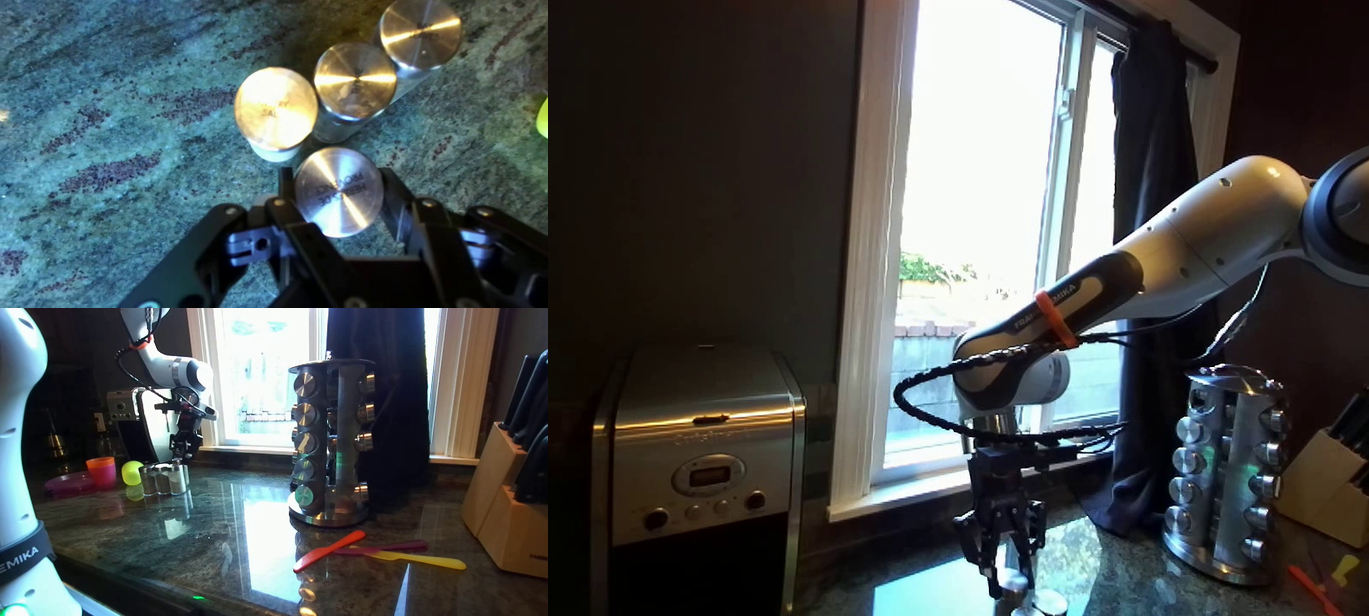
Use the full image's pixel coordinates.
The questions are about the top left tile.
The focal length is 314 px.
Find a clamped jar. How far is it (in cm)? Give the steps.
Pixel: (339, 194)
Endpoints: (302, 162), (375, 219)
Size in the image = √((375 − 302)² + (219 − 162)²) = 93 px
Real size ≈ 4.2 cm
Depth = focal length × real size ÷ size in the image = 314 × 4.2 ÷ 93 = 14.2 cm
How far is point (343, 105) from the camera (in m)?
0.164
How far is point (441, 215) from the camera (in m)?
0.117
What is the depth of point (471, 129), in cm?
25.3
